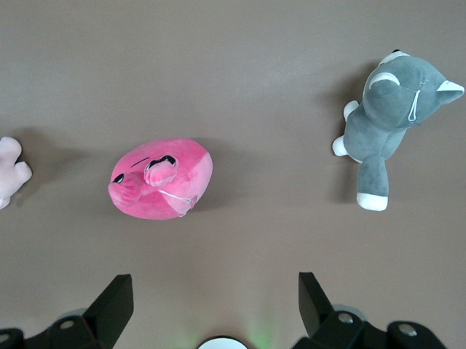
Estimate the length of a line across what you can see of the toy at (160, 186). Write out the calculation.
True size ≈ 13.8 cm
Endpoints: (160, 139), (160, 219)
Apparent size = 219 - 139 = 80 px
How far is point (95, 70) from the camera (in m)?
0.541
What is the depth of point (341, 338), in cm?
9.4
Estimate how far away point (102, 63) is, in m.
0.538
